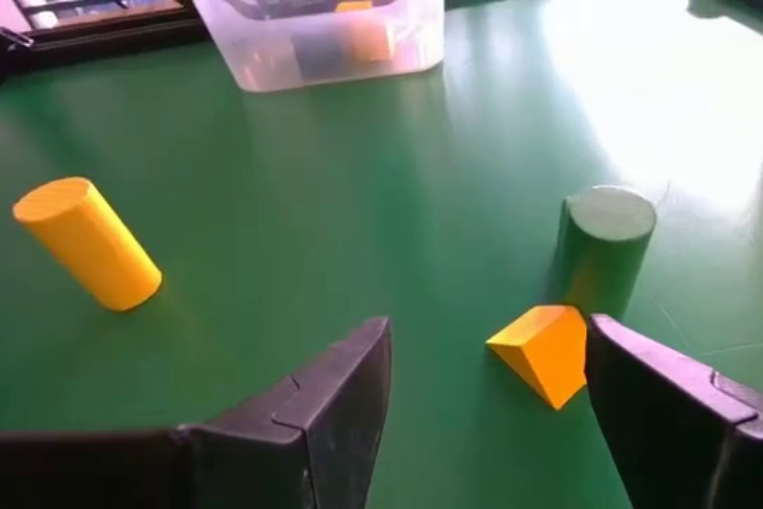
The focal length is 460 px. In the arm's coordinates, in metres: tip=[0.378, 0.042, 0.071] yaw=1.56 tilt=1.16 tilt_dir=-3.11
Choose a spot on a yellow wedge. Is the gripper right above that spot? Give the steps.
Yellow wedge: pixel (543, 352)
Going straight down, the gripper lands at: (498, 469)
Offset right in the picture ≈ 0.020 m
Offset up in the picture ≈ 0.036 m
Picture right, in the arm's axes = (cos(yaw), sin(yaw)) = (cos(1.56), sin(1.56)) = (0.011, 1.000)
Picture up, in the arm's axes = (-sin(yaw), cos(yaw)) = (-1.000, 0.011)
Move = offset right × picture right + offset up × picture up = 0.020 × (0.011, 1.000) + 0.036 × (-1.000, 0.011) = (-0.036, 0.020) m
New position = tip + move = (0.378, 0.042) + (-0.036, 0.020) = (0.342, 0.062) m
Distance to move = √((-0.036)² + 0.020²) = 0.041 m
Lined up (within 0.02 m)? 0.041 ≥ 0.02, so no
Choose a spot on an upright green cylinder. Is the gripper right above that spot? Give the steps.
Upright green cylinder: pixel (606, 243)
Going straight down, the gripper lands at: (498, 469)
Offset right in the picture ≈ 0.041 m
Offset up in the picture ≈ 0.050 m
Picture right, in the arm's axes = (cos(yaw), sin(yaw)) = (cos(1.56), sin(1.56)) = (0.011, 1.000)
Picture up, in the arm's axes = (-sin(yaw), cos(yaw)) = (-1.000, 0.011)
Move = offset right × picture right + offset up × picture up = 0.041 × (0.011, 1.000) + 0.050 × (-1.000, 0.011) = (-0.050, 0.042) m
New position = tip + move = (0.378, 0.042) + (-0.050, 0.042) = (0.328, 0.084) m
Distance to move = √((-0.050)² + 0.042²) = 0.065 m
Lined up (within 0.02 m)? 0.065 ≥ 0.02, so no
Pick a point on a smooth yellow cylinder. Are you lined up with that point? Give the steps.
Smooth yellow cylinder: pixel (85, 242)
Going straight down, the gripper lands at: (498, 469)
Offset right in the picture ≈ -0.171 m
Offset up in the picture ≈ 0.080 m
Picture right, in the arm's axes = (cos(yaw), sin(yaw)) = (cos(1.56), sin(1.56)) = (0.011, 1.000)
Picture up, in the arm's axes = (-sin(yaw), cos(yaw)) = (-1.000, 0.011)
Move = offset right × picture right + offset up × picture up = -0.171 × (0.011, 1.000) + 0.080 × (-1.000, 0.011) = (-0.082, -0.170) m
New position = tip + move = (0.378, 0.042) + (-0.082, -0.170) = (0.296, -0.128) m
Distance to move = √((-0.082)² + (-0.170)²) = 0.189 m
Lined up (within 0.02 m)? 0.189 ≥ 0.02, so no
